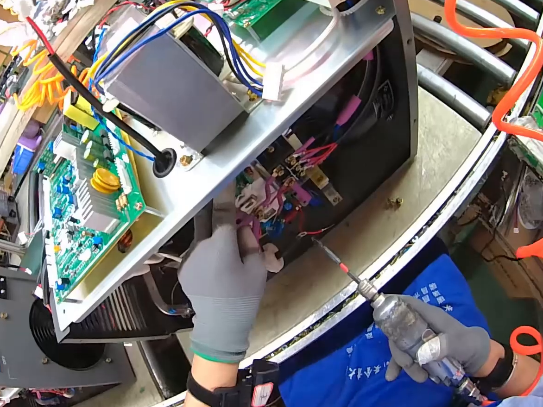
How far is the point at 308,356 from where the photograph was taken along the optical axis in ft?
1.722

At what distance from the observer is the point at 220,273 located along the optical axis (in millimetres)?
239

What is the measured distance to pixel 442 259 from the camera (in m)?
0.473

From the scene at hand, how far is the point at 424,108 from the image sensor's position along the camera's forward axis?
449mm

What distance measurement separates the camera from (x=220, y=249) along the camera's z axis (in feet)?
0.783

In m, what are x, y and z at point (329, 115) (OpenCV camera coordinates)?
(0.068, -0.099, 0.311)

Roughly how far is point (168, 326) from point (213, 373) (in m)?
0.223

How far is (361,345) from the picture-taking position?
1.638 feet

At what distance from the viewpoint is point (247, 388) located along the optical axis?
27.0 cm

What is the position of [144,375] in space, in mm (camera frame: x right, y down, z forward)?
(-276, 410, 529)

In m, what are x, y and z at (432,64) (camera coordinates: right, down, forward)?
(0.502, -0.399, 0.679)

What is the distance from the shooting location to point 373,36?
19.1 cm

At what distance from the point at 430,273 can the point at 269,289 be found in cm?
30.8

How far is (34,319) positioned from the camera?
399 mm
